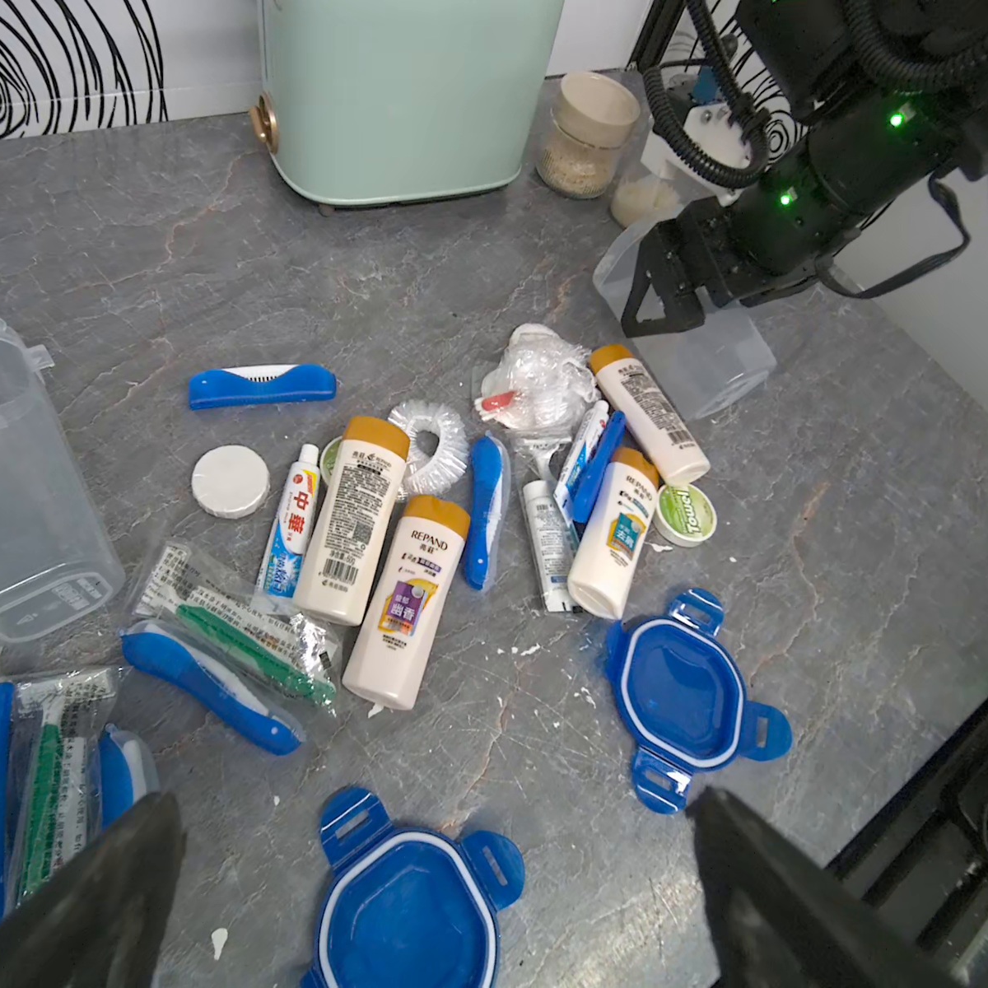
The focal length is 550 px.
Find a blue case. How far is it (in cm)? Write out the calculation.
Pixel: (418, 893)
Endpoints: (330, 887), (505, 908)
Size in pixels = sqrt((505 - 330)^2 + (908 - 887)^2) = 176 px
True size: about 8.5 cm
Depth = focal length * true size / size in pixels = 550 * 8.5 / 176 = 26.6 cm
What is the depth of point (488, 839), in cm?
27.3
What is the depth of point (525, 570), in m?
0.365
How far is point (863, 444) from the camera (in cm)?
47.4
